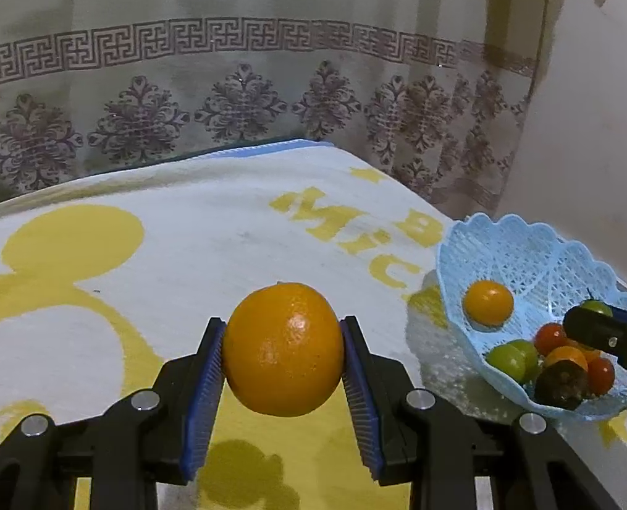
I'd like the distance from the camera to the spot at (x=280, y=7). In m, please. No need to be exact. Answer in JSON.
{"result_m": 0.46}
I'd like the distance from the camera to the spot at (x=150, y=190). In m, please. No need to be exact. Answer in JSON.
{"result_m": 0.40}
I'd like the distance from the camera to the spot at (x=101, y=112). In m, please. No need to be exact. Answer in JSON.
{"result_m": 0.40}
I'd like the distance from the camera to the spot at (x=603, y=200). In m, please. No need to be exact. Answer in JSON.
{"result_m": 0.77}
